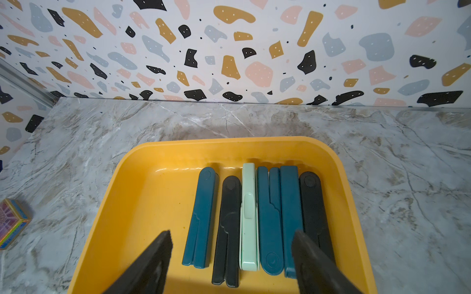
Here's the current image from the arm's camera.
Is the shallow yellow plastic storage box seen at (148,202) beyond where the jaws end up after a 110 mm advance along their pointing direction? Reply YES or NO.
YES.
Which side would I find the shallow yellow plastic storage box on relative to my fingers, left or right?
From what I can see, left.
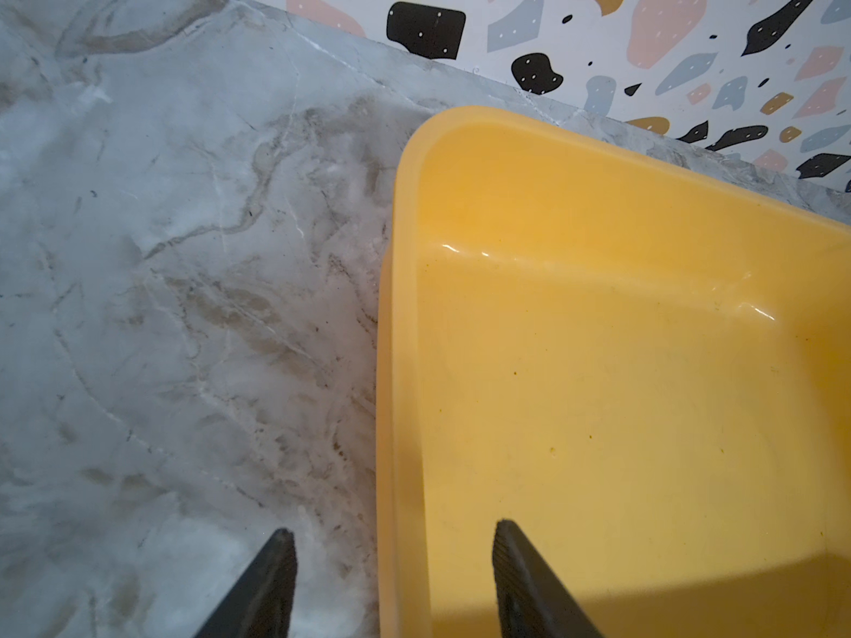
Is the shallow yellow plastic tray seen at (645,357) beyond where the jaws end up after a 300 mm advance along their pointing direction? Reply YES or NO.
NO.
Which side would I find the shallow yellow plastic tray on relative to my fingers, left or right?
From what I can see, right.
